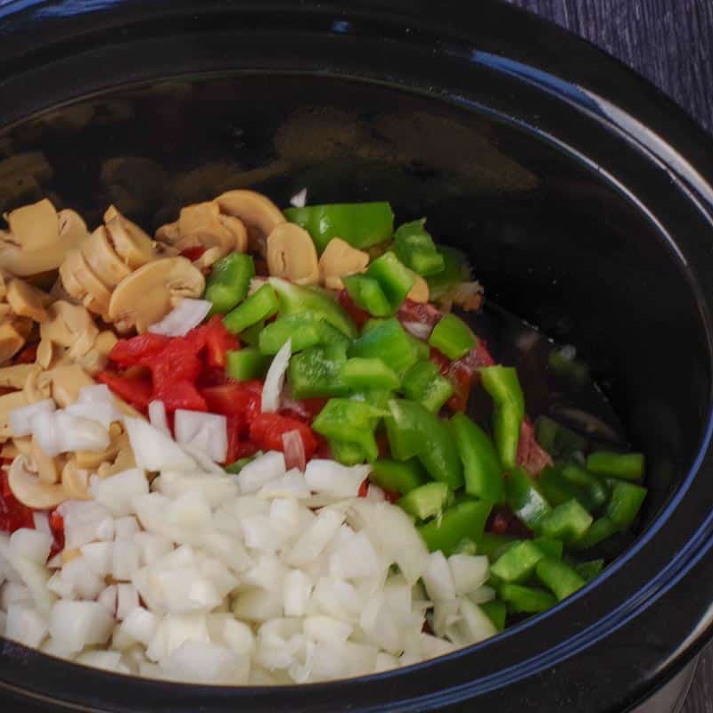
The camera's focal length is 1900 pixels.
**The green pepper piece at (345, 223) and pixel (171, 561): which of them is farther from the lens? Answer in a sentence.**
Checking the green pepper piece at (345, 223) against pixel (171, 561), the farther from the camera turns out to be the green pepper piece at (345, 223).

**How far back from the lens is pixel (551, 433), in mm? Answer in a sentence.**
The distance between the lens and pixel (551, 433) is 647 mm.

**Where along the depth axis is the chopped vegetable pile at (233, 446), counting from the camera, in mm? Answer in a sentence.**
The depth of the chopped vegetable pile at (233, 446) is 610 mm.

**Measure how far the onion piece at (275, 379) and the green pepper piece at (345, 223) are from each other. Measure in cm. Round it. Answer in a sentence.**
The straight-line distance between the onion piece at (275, 379) and the green pepper piece at (345, 223) is 8 cm.

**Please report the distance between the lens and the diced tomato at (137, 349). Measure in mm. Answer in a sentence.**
The diced tomato at (137, 349) sits 630 mm from the camera.

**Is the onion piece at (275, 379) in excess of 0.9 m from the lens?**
No.

